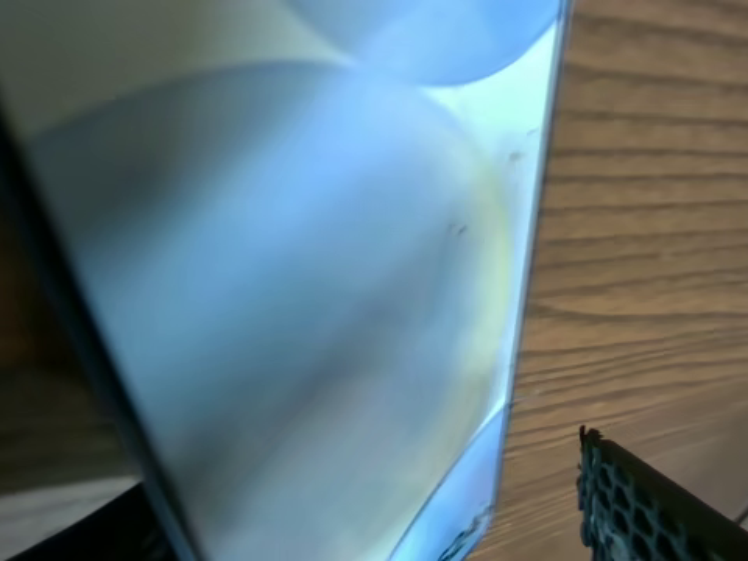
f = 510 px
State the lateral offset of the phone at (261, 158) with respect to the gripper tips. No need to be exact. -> Around 0.02 meters to the left.
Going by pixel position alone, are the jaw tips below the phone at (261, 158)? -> Yes.
